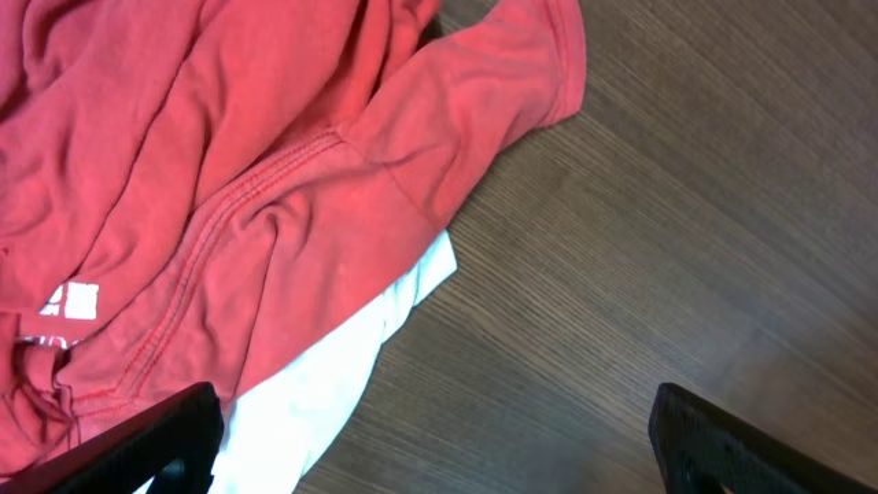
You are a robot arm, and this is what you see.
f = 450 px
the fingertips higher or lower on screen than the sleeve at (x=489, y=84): lower
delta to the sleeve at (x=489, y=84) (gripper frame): 0.9 inches right, 2.0 inches up, 5.6 inches forward
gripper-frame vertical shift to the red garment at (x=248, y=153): 1.1 inches up
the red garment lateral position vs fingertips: 3.0 inches left
